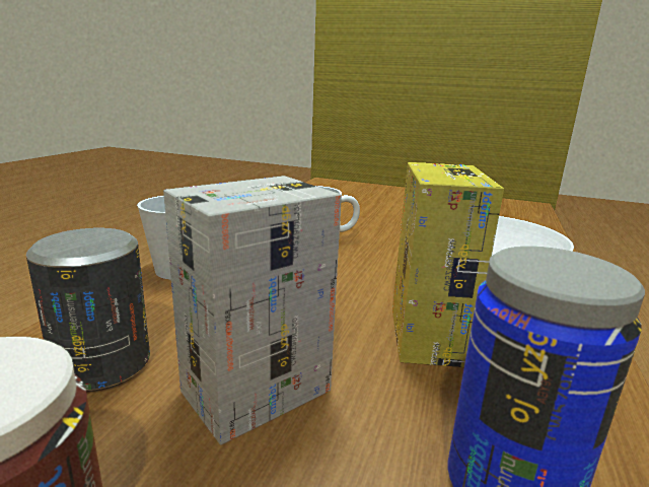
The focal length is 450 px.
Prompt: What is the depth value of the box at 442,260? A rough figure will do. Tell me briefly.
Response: Roughly 36 centimetres from the viewpoint.

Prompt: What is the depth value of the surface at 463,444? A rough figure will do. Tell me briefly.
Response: Roughly 25 centimetres from the viewpoint.

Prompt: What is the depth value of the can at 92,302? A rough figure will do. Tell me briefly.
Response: Roughly 31 centimetres from the viewpoint.

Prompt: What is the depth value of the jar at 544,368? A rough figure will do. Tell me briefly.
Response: Roughly 20 centimetres from the viewpoint.

